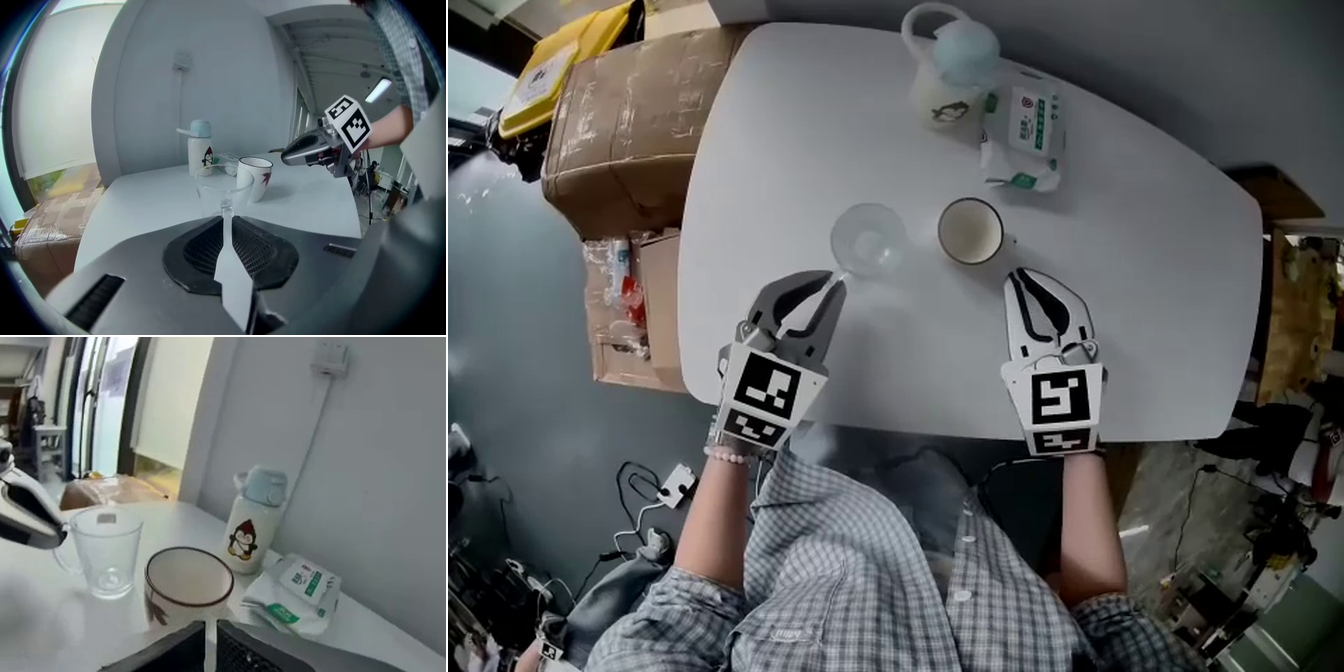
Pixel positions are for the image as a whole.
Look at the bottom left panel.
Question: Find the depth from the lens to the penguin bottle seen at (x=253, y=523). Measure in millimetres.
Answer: 290 millimetres

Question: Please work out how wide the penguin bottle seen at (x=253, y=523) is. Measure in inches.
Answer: 3.0 inches

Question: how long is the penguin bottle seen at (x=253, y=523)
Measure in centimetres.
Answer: 18.2 centimetres

